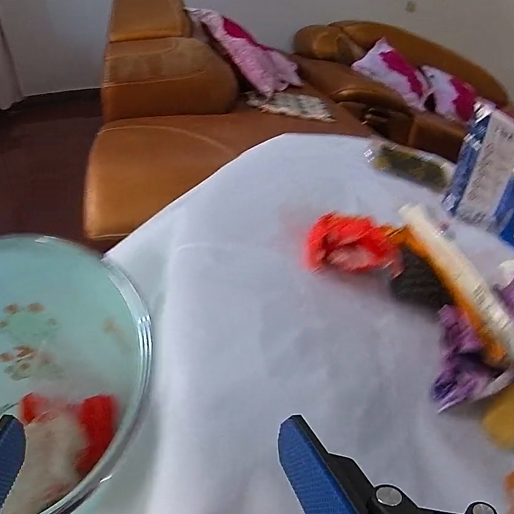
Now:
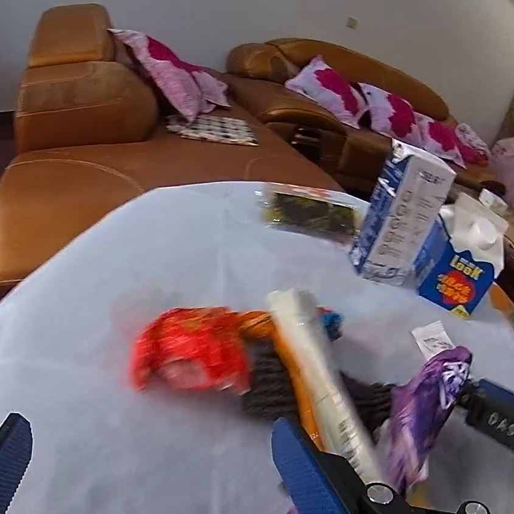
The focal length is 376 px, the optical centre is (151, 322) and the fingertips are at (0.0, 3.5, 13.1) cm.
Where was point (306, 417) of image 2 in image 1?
[448, 289]
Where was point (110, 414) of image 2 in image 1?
[297, 285]
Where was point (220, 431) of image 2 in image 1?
[380, 309]
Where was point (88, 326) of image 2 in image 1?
[261, 223]
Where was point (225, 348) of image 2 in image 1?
[381, 239]
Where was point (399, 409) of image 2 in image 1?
[510, 292]
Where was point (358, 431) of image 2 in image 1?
[490, 294]
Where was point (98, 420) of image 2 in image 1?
[290, 287]
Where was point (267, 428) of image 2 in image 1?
[413, 310]
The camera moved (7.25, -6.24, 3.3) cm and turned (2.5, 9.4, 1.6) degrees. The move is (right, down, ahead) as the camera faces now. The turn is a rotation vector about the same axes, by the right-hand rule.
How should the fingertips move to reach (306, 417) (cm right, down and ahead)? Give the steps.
Same point in image 1: (448, 289)
Lens distortion: too large to triangulate
Estimated depth ~ 16.4 cm
Right of the camera ~ 7.4 cm
Down from the camera ~ 4.6 cm
Offset = (right, down, depth) - fingertips = (7.4, 4.6, 16.4) - (0.0, 3.5, 13.1) = (7.4, 1.1, 3.3) cm
Between the fingers? no
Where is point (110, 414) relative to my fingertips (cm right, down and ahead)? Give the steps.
Same point in image 1: (297, 285)
Lens distortion: too large to triangulate
Estimated depth ~ 19.1 cm
Right of the camera ~ -2.2 cm
Down from the camera ~ 4.8 cm
Offset = (right, down, depth) - fingertips = (-2.2, 4.8, 19.1) - (0.0, 3.5, 13.1) = (-2.2, 1.3, 6.0) cm
Between the fingers? no
